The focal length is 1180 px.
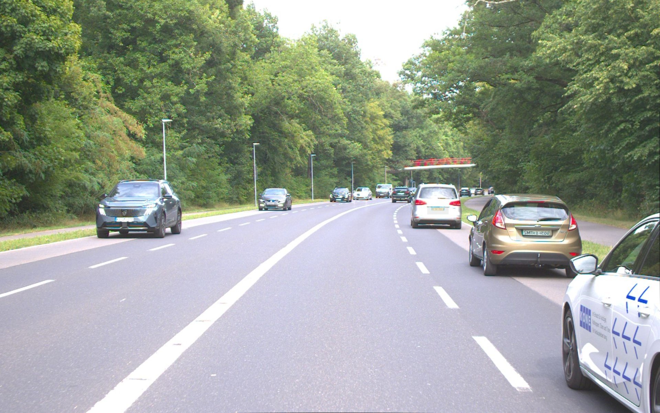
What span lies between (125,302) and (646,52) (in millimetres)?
29636

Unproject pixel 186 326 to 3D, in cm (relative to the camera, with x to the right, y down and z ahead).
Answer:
(-156, 136, 1298)

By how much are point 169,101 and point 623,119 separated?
113ft

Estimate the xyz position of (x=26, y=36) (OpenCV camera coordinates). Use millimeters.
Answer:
(-10058, -5487, 39369)

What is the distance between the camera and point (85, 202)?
5521 centimetres

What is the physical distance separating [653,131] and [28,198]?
2366cm

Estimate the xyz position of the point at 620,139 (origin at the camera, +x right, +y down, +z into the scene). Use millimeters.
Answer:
(10660, -2285, 42923)

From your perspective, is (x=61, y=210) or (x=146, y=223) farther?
(x=61, y=210)

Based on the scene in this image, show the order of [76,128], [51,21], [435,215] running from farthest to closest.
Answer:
[76,128], [435,215], [51,21]

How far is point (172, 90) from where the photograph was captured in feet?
234

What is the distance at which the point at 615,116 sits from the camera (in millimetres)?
43084

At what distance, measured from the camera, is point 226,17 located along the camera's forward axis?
71171 millimetres

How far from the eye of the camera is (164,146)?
72.8m

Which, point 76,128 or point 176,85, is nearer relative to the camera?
point 76,128

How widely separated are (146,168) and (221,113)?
10.3m

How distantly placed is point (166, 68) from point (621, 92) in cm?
3710

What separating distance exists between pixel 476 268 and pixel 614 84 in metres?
20.0

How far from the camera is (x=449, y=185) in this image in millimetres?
43379

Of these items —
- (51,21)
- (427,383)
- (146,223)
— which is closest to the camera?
(427,383)

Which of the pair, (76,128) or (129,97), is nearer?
(76,128)

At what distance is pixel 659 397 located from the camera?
6.65 metres

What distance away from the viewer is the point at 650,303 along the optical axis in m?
7.00

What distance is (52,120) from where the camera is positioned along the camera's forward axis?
48.2 metres
